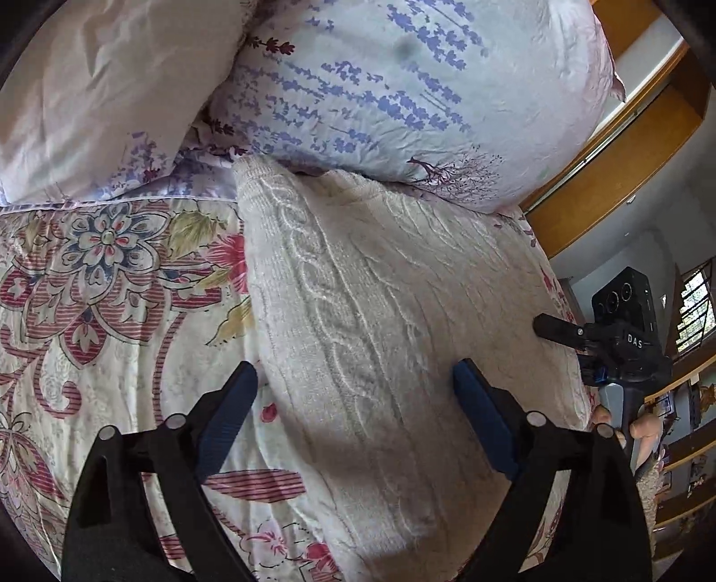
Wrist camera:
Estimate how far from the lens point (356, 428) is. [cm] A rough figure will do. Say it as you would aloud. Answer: nine centimetres
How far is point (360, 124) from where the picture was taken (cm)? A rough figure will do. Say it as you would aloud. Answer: sixteen centimetres
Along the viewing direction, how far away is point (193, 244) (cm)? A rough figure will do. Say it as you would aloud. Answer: thirteen centimetres
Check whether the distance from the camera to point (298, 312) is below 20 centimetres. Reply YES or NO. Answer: YES
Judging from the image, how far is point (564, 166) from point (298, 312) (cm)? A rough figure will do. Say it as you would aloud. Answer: thirty-six centimetres
